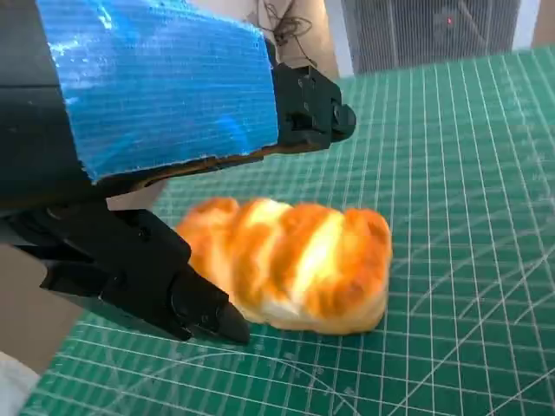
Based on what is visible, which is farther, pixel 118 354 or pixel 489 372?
pixel 118 354

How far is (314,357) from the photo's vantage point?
0.492 ft

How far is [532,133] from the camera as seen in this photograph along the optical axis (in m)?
0.197

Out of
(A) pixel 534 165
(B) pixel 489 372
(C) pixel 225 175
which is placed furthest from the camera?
(C) pixel 225 175

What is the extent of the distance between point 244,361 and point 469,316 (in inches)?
3.98

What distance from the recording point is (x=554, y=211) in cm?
16.1

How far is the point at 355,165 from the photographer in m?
0.225

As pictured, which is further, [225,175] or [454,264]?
[225,175]

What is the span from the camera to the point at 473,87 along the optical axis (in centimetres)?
24.2

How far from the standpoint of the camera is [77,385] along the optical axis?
17.8cm

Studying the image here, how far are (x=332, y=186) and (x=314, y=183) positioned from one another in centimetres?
1.3

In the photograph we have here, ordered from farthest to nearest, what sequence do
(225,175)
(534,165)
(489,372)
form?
(225,175)
(534,165)
(489,372)

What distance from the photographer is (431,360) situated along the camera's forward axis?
0.442ft

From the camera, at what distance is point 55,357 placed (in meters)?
0.195

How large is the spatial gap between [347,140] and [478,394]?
0.564 feet

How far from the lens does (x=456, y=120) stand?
0.734ft

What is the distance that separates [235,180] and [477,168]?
0.518 feet

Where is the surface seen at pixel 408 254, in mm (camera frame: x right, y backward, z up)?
(66, -169, -22)

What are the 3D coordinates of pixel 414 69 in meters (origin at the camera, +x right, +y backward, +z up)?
(0.115, -0.281, 0.117)

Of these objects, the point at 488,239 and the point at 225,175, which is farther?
the point at 225,175

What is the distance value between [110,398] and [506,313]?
0.611 feet

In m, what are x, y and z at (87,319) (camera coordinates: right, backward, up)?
(-0.117, -0.208, -0.067)
